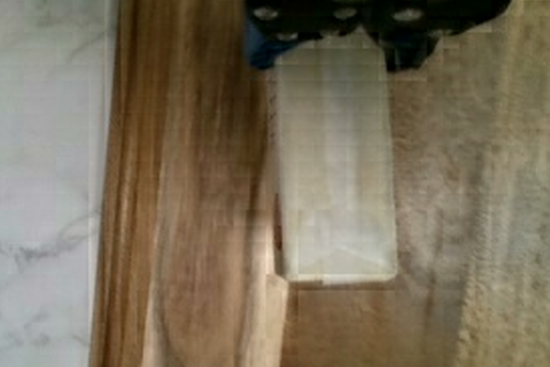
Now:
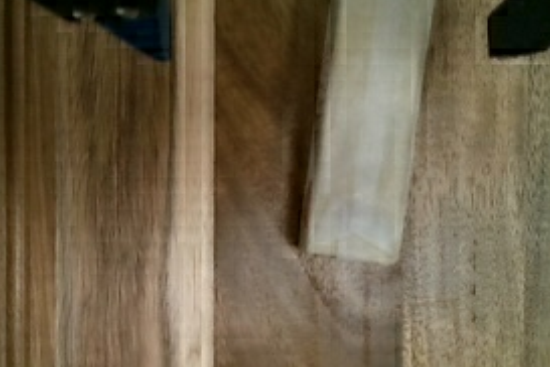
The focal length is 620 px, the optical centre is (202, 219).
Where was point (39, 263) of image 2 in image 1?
[145, 188]
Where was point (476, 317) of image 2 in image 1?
[537, 284]
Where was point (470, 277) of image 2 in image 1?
[536, 246]
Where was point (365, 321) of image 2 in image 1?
[432, 275]
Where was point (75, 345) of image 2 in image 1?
[169, 263]
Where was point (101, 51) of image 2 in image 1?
[217, 3]
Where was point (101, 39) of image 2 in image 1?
out of view
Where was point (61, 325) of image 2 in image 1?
[158, 244]
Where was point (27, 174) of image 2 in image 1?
[142, 109]
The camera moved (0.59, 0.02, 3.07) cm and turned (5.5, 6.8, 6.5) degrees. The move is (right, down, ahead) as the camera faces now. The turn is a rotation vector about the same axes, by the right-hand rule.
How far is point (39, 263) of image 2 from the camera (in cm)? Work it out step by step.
In image 1: (145, 188)
Lens distortion: small
Corrected for the turn = (145, 188) rotated by (-5.5, -6.8, -6.5) degrees = (70, 258)
Shift in x = 70 − 39 = 31 px
Pixels from centre = 70 − 202 = -132 px
Depth = (focal length × move right − pixels from centre × move ahead) ÷ shift = (620 × 0.59 − (-132) × 3.07) ÷ 31 = (365.8 − (-405.24)) ÷ 31 = 771.04 ÷ 31 = 24.9 cm
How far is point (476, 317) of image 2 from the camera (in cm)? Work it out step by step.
In image 1: (537, 284)
Lens distortion: small
Corrected for the turn = (537, 284) rotated by (-5.5, -6.8, -6.5) degrees = (459, 307)
Shift in x = 459 − 476 = -17 px
Pixels from centre = 459 − 202 = 257 px
Depth = (focal length × move right − pixels from centre × move ahead) ÷ shift = (620 × 0.59 − 257 × 3.07) ÷ (-17) = (365.8 − 788.99) ÷ (-17) = -423.19 ÷ (-17) = 24.9 cm
